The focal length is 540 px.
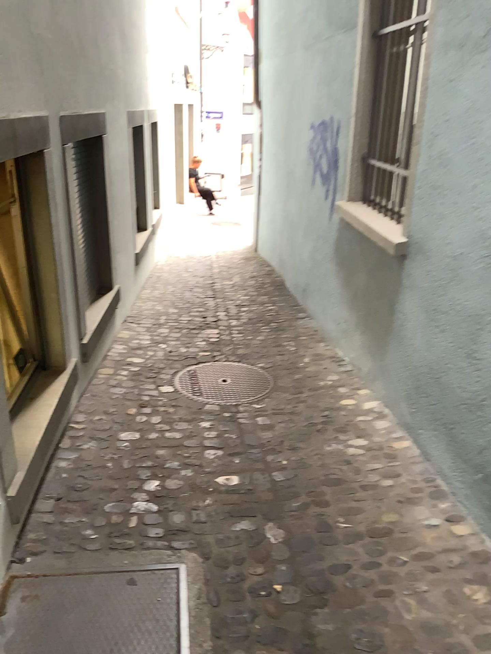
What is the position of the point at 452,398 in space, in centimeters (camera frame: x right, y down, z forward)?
(95, 36, 247)

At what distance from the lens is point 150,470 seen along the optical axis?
268cm

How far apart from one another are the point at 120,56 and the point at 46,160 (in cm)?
241

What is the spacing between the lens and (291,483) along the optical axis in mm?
2623

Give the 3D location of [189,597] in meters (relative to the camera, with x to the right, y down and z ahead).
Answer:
(-0.20, 0.99, 1.93)

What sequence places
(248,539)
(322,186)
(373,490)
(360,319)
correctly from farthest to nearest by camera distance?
1. (322,186)
2. (360,319)
3. (373,490)
4. (248,539)

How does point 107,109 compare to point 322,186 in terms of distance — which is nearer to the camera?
point 107,109

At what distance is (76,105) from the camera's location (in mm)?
3152

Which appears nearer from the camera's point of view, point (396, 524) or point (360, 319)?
point (396, 524)

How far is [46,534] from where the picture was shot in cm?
219

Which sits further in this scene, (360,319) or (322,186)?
(322,186)

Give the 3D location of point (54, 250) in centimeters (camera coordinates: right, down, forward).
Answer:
(-98, -36, 279)

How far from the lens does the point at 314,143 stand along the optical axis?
4957 mm

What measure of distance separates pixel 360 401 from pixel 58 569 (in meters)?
2.04

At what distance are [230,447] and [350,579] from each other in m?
1.06

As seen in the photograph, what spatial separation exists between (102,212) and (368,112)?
2100mm

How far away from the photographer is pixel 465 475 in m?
2.36

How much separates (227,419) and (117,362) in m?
1.09

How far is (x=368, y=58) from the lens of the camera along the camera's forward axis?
3809 millimetres

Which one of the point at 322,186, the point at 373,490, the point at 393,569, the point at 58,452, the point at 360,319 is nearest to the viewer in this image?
the point at 393,569

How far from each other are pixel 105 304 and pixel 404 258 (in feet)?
7.60

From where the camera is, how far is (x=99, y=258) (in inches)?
164

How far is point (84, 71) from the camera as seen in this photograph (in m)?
3.33
